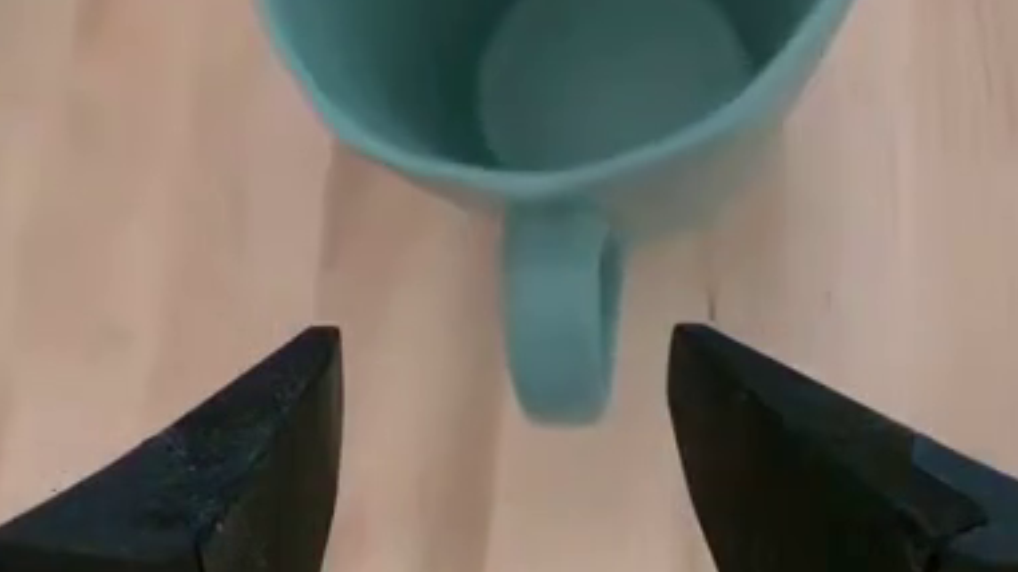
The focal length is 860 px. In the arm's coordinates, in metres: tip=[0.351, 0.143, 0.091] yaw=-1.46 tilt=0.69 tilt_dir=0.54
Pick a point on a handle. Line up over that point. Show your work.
Handle: pixel (562, 268)
Going straight down, the gripper lands at: (547, 364)
Error right in the image: about 0.004 m
Error up in the image: about 0.014 m
Image right, in the arm's axes = (cos(yaw), sin(yaw)) = (cos(-1.46), sin(-1.46)) = (0.111, -0.994)
Image up, in the arm's axes = (-sin(yaw), cos(yaw)) = (0.994, 0.111)
Move = error right * image right + error up * image up = 0.004 * (0.111, -0.994) + 0.014 * (0.994, 0.111) = (0.014, -0.002) m
Target = tip + move = (0.351, 0.143) + (0.014, -0.002) = (0.365, 0.141) m
Length of the move = sqrt(0.014^2 + (-0.002)^2) = 0.014 m
Lined up before the move (within 0.02 m)? 0.014 < 0.02, so yes
